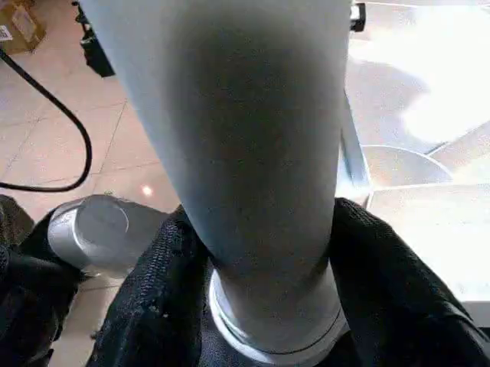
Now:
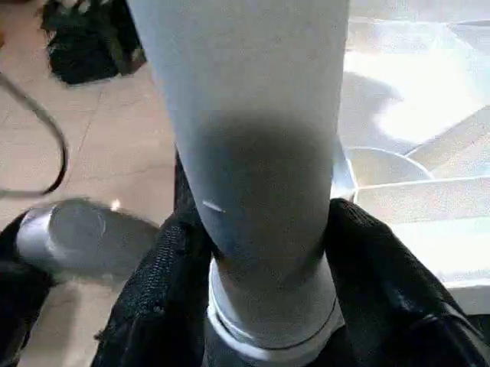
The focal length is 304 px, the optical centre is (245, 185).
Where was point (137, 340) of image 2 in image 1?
on the gripper
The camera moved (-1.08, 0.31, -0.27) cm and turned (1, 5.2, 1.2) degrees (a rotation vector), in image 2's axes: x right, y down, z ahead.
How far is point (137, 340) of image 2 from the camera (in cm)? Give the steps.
Same point in image 1: it moves with the camera, so can't triangulate
Depth by eye ≈ 5.8 cm
